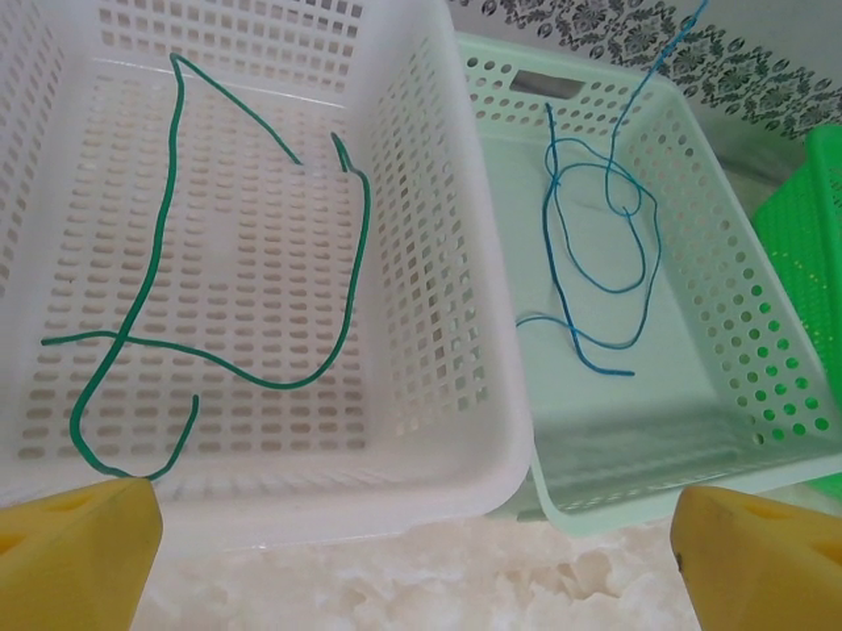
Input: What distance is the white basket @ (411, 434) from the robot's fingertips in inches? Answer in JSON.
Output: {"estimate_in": 7.6}
